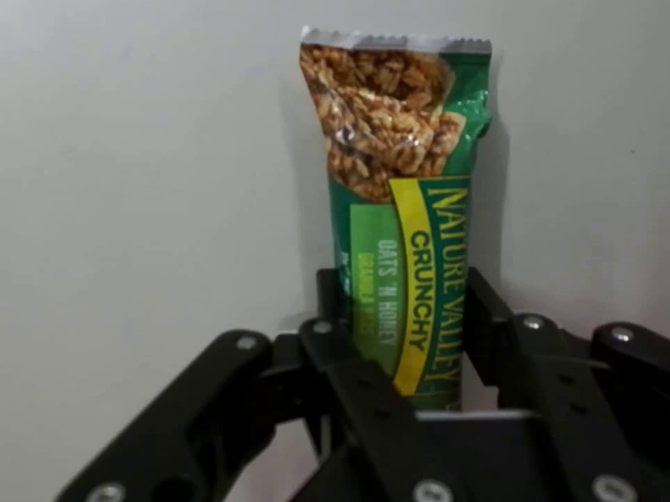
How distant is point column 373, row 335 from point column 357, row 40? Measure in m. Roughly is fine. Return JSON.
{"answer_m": 0.08}
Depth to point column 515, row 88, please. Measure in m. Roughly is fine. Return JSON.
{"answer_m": 0.16}
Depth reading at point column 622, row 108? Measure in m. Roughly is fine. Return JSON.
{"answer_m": 0.16}
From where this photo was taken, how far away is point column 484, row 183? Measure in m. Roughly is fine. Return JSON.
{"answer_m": 0.16}
